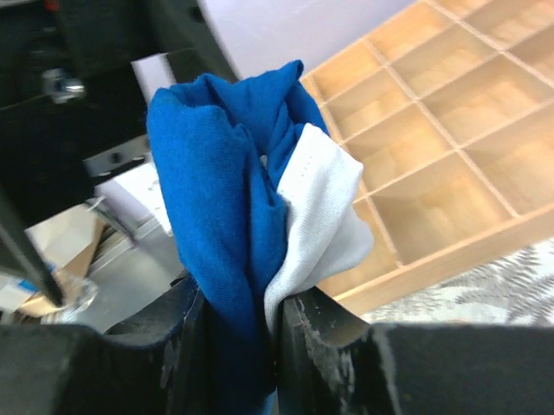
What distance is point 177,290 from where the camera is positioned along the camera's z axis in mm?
99

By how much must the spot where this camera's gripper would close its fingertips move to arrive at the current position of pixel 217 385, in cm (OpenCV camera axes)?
(-0.3, 2.8, -5.0)

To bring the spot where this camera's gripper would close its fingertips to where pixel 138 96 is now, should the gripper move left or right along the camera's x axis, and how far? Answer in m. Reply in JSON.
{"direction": "left", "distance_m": 0.056}

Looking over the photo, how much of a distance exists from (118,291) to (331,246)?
704mm

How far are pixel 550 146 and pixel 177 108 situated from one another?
0.461 metres

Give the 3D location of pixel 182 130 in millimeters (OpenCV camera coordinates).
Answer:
(-23, -19, 89)

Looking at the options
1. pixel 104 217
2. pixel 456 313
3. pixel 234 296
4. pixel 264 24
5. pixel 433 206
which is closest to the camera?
pixel 234 296

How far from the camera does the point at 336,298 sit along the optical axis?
39.8 cm

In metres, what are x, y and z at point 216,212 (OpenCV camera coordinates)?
(-0.015, 0.001, 0.089)

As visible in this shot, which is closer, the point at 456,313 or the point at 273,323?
the point at 273,323

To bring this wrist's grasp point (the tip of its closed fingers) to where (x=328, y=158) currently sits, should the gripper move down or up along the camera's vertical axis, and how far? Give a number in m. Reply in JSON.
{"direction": "up", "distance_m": 0.032}

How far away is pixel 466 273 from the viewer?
39.7cm

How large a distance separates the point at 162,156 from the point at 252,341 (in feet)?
0.172

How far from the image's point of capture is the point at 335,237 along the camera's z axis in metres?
0.099

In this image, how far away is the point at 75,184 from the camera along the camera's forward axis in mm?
169

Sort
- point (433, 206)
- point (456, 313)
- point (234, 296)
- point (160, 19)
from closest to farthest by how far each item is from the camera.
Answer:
point (234, 296), point (160, 19), point (456, 313), point (433, 206)

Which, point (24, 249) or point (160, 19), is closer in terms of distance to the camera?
point (24, 249)

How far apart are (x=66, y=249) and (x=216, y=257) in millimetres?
760

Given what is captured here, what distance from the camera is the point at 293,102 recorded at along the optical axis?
10.8 cm

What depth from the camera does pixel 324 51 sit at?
68.1 cm

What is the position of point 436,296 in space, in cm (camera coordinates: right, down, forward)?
(16.4, 9.2, 39.9)

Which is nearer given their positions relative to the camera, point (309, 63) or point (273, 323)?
point (273, 323)

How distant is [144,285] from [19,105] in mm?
571

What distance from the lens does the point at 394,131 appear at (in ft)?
1.748

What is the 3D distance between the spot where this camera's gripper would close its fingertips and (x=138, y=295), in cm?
58.8

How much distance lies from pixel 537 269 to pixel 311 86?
0.444 m

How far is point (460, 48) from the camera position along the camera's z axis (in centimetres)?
58.0
